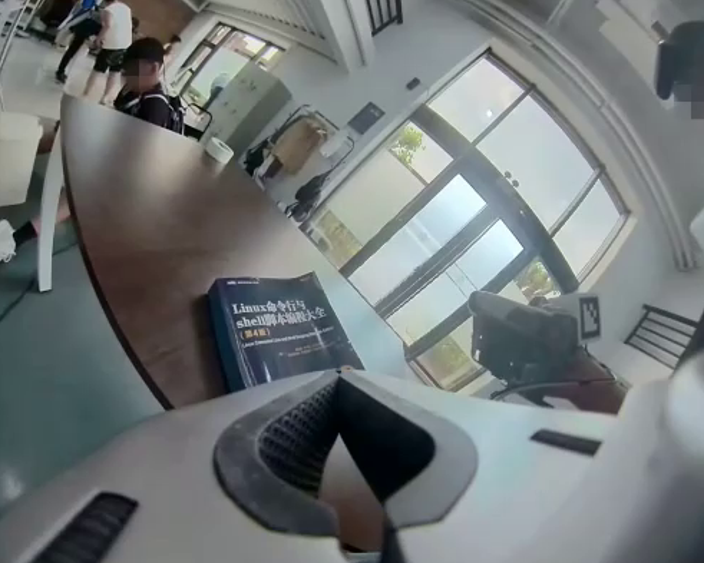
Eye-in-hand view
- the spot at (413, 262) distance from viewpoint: 3.00 m
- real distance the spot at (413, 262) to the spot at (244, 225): 2.72 m
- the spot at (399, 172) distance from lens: 2.84 m
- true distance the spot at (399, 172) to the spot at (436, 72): 1.61 m
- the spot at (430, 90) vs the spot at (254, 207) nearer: the spot at (254, 207)
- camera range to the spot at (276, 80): 2.20 m
